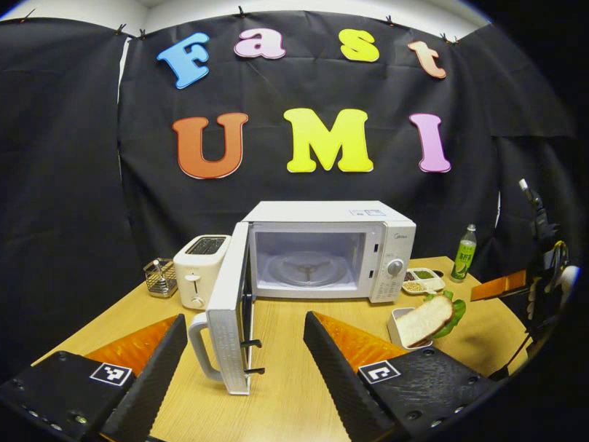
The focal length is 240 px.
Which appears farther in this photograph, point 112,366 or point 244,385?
point 244,385

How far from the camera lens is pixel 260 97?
2.666 ft

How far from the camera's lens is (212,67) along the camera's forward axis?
2.456 feet

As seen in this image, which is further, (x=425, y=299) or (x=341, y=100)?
(x=341, y=100)

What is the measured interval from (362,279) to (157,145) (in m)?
0.93

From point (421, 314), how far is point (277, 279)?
41.2 centimetres

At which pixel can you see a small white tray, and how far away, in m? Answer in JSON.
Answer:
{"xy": [397, 326], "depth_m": 0.404}

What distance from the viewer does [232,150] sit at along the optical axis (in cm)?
84.7

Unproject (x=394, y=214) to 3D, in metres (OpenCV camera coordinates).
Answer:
(0.261, -0.018, 0.567)

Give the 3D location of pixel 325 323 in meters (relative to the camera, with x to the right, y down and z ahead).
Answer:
(0.022, 0.073, 0.133)

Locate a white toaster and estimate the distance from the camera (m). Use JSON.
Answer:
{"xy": [198, 270], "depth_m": 0.488}

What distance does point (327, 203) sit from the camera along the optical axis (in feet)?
2.41

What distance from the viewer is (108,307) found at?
27.36 inches

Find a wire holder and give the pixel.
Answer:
[159, 278]

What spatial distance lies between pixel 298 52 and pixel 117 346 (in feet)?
3.78

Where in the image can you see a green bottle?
(464, 253)

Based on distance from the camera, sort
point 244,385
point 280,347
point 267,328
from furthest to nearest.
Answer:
point 267,328 → point 280,347 → point 244,385

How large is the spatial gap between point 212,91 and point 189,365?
104.6 centimetres

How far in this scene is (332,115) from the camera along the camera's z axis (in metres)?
0.86

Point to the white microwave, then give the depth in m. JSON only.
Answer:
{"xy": [329, 255], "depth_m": 0.726}

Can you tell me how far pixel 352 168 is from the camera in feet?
2.97

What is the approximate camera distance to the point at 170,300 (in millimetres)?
549
